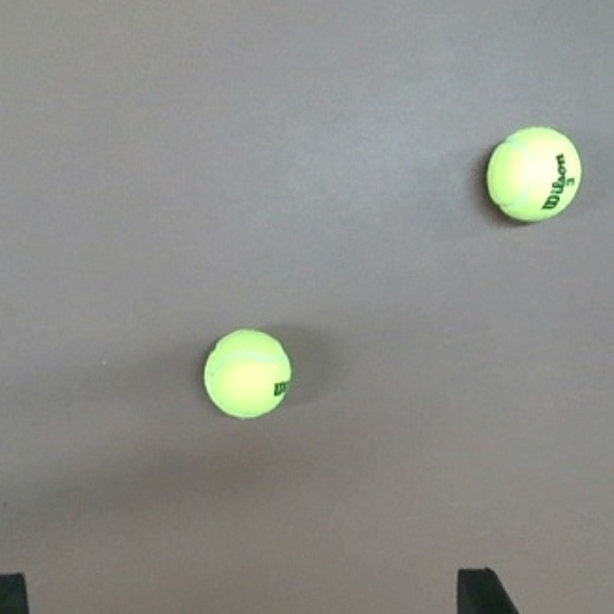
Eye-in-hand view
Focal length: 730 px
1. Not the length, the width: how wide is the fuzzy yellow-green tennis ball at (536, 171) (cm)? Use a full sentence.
To fit around the fuzzy yellow-green tennis ball at (536, 171), the fingers should spread 6.6cm.
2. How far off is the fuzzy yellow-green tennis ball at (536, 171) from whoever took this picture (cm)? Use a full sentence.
The fuzzy yellow-green tennis ball at (536, 171) sits 52.8cm from the camera.
